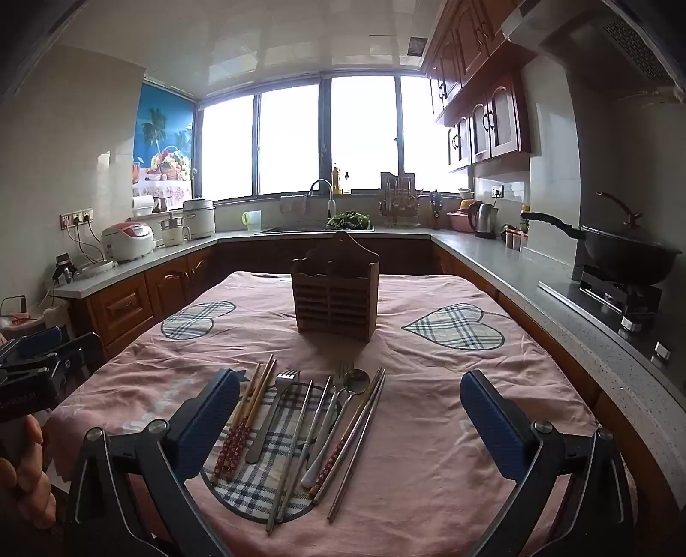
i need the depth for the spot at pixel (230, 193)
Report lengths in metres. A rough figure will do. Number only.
2.24

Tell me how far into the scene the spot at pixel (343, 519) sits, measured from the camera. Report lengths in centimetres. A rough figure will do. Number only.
16

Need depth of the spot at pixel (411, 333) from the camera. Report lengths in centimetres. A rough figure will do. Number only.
44

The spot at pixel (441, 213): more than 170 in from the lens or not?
No.

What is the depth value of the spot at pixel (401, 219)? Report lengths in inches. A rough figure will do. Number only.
73

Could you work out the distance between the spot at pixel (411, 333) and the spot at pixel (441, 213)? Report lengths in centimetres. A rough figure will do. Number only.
165

